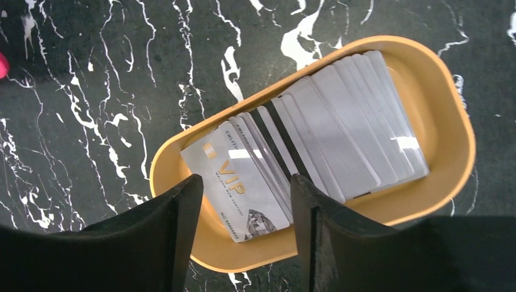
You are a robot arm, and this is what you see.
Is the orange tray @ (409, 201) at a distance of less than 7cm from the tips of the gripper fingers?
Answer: nope
